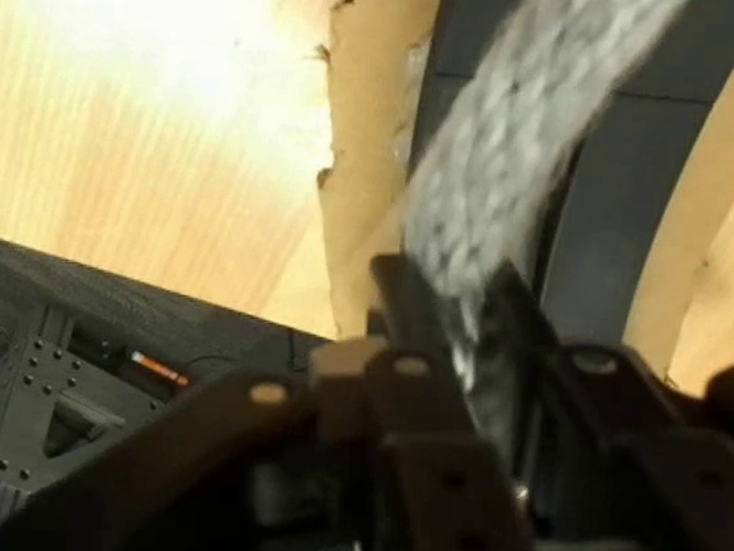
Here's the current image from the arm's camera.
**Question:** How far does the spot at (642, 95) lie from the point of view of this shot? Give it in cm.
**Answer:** about 22.3 cm

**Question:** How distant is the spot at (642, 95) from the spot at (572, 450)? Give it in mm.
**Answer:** about 119 mm

